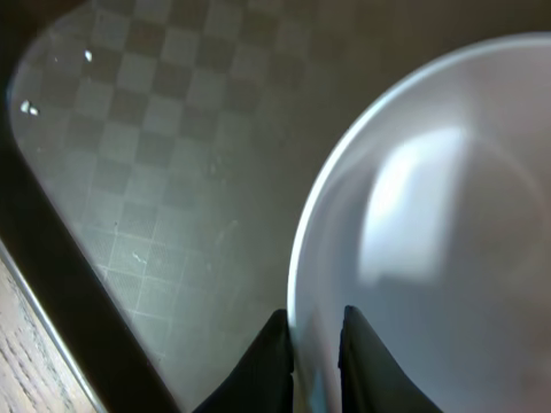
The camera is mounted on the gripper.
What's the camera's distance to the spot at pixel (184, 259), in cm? 13.2 centimetres
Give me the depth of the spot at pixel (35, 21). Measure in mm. 132 millimetres
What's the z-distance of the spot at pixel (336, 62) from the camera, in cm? 12.9 centimetres
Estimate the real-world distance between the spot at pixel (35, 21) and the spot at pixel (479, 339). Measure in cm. 18.5 centimetres
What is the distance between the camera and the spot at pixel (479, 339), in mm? 121 millimetres
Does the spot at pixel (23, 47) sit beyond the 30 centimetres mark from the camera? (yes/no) no
